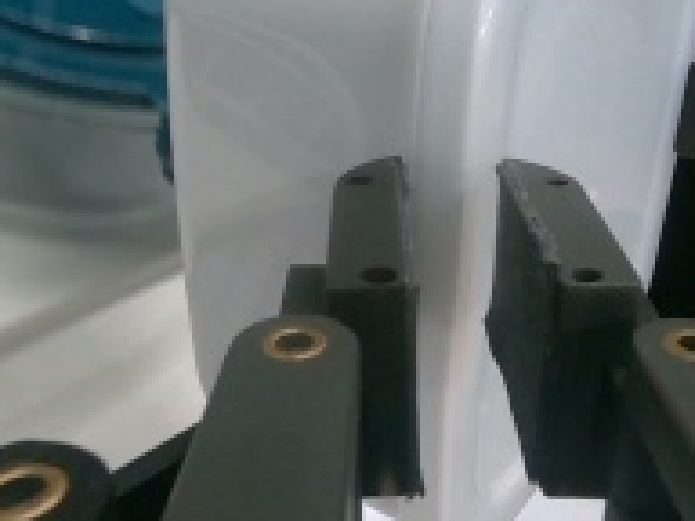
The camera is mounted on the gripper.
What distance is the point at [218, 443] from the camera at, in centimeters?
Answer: Roughly 6.3 centimeters from the viewpoint.
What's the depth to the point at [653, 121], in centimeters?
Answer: 18.7 centimeters or so.
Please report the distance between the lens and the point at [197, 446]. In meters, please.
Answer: Depth: 0.063 meters.
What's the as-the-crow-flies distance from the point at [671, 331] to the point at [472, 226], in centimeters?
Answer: Straight line: 5.2 centimeters.
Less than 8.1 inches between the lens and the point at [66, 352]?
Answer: No.
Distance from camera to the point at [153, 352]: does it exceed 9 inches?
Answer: Yes.
